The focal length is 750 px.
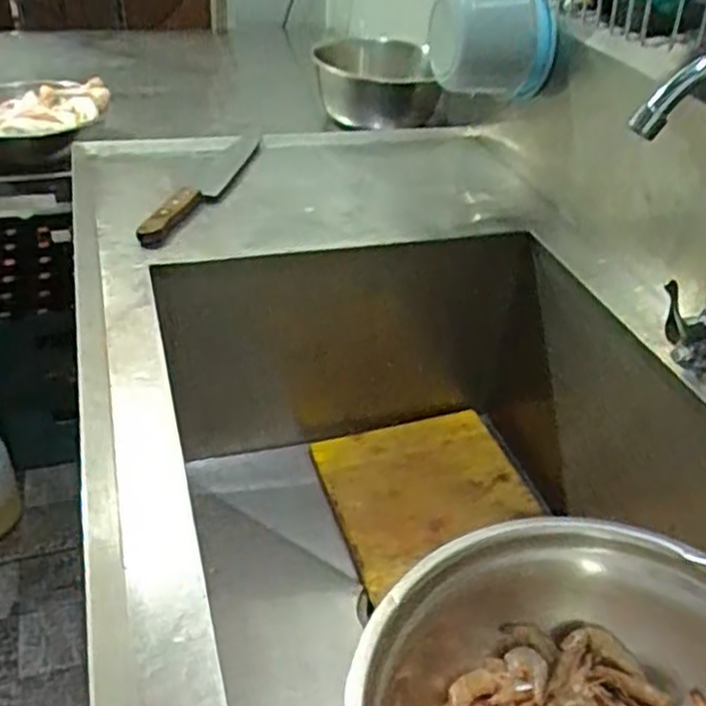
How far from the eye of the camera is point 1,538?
62.46 inches

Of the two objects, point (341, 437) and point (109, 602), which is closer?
point (109, 602)

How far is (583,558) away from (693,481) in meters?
0.511

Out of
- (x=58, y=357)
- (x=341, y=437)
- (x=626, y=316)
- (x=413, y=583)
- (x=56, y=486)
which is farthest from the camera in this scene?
(x=56, y=486)

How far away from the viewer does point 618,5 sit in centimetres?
64.7

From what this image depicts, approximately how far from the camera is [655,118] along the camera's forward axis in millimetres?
558

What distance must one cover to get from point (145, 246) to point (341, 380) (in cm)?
32.4

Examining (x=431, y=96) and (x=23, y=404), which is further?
(x=23, y=404)

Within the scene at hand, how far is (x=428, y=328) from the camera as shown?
39.80 inches

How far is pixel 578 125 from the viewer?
0.923 metres

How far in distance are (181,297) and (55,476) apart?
1119 mm

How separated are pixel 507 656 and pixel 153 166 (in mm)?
859

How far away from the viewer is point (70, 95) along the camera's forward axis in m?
1.238

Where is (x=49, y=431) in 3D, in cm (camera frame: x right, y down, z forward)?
(-68.8, 17.9, 170.1)

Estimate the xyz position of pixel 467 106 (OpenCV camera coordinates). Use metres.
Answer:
(0.205, -0.443, 1.349)

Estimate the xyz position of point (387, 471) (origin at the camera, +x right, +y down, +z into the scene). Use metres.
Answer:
(0.046, 0.157, 0.995)

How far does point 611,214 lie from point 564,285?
0.100 meters

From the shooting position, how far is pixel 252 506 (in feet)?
3.121

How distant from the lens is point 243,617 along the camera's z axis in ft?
2.758

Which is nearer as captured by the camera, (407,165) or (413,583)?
(413,583)

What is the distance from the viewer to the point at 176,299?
868mm

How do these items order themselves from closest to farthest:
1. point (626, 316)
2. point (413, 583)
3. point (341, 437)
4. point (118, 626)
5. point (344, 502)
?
point (413, 583)
point (118, 626)
point (626, 316)
point (344, 502)
point (341, 437)

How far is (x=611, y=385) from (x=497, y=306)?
202mm
